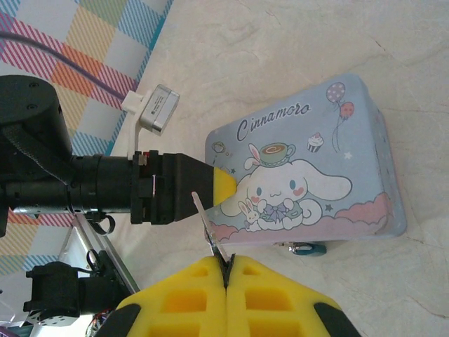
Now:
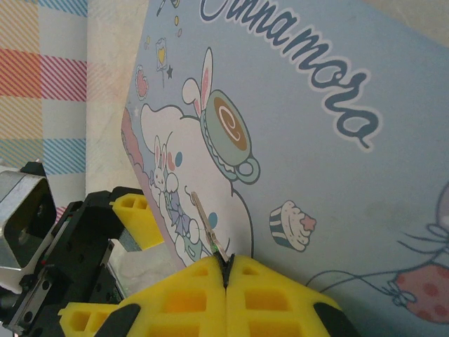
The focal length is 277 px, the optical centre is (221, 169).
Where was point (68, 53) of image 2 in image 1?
[123, 69]
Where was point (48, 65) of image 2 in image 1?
[105, 73]
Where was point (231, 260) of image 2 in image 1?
on the gripper
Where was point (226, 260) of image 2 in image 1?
on the gripper
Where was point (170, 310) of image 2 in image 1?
on the gripper
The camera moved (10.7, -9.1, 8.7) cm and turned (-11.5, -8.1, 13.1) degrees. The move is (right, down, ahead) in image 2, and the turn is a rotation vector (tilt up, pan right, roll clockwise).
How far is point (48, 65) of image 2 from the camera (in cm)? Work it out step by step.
In image 1: (105, 73)
Lens distortion: small
Without the rotation = (105, 73) rotated by (11.5, 8.1, -13.1) degrees = (116, 40)
Shift in x = 116 - 48 = 68 px
Pixels from centre = 116 - 221 = -105 px
Depth = (focal length × move right - pixels from centre × move ahead) / shift = (277 × 10.7 - (-105) × 8.7) / 68 = (2963.9 - (-913.5)) / 68 = 3877.4 / 68 = 57.0 cm
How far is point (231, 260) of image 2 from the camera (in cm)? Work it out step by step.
In image 1: it moves with the camera, so can't triangulate
Depth by eye ≈ 8.6 cm
